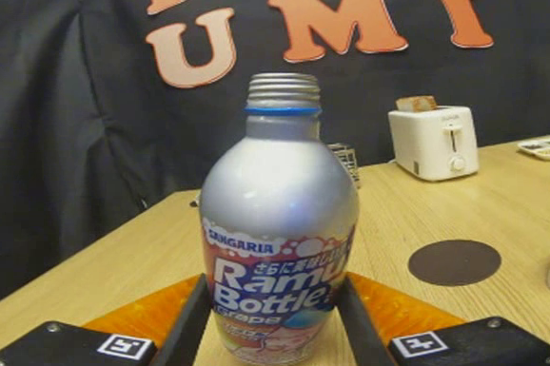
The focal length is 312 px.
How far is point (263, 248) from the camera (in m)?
0.103
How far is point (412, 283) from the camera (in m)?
0.269
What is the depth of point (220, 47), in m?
0.969
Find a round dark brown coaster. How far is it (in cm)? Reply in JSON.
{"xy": [454, 262], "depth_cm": 27.7}
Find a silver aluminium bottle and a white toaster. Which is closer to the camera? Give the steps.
Silver aluminium bottle: pixel (278, 214), depth ≈ 10.0 cm
White toaster: pixel (434, 142), depth ≈ 53.3 cm
Depths: 10.0 < 53.3
Closer: silver aluminium bottle
